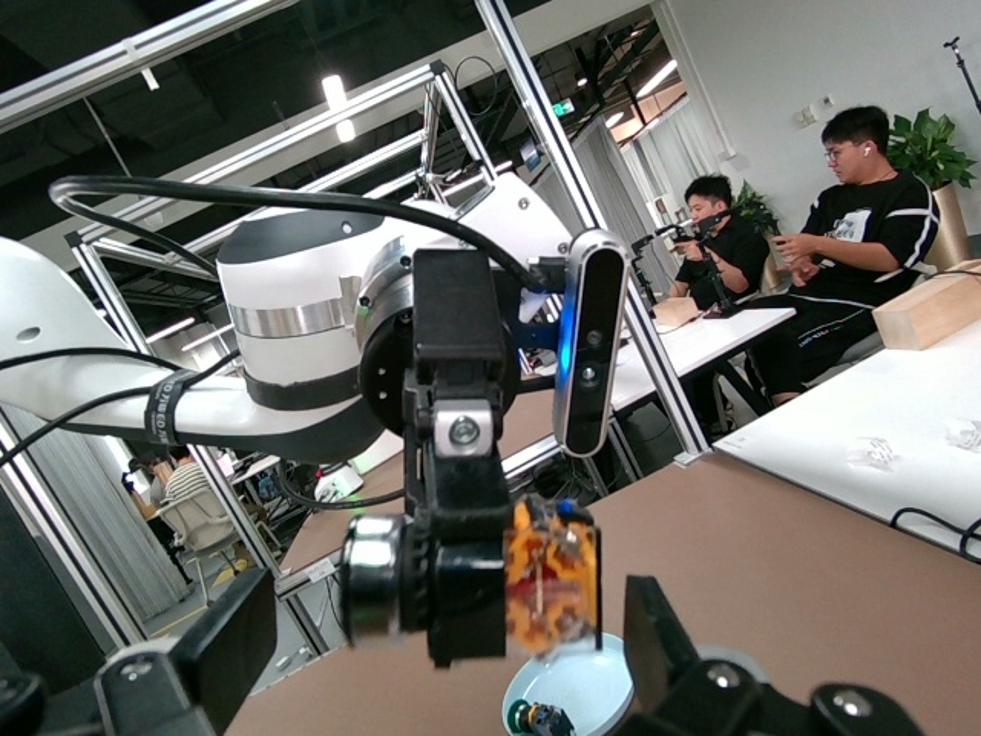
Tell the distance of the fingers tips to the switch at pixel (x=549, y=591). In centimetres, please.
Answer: 3.7 cm
